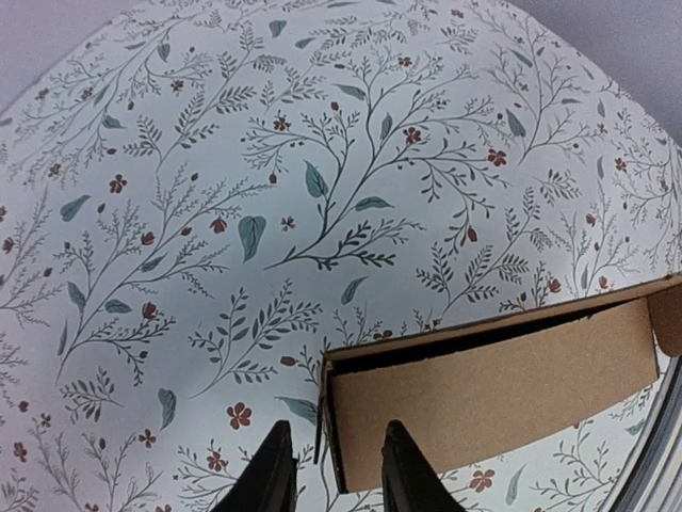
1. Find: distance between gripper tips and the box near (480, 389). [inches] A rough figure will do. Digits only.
3
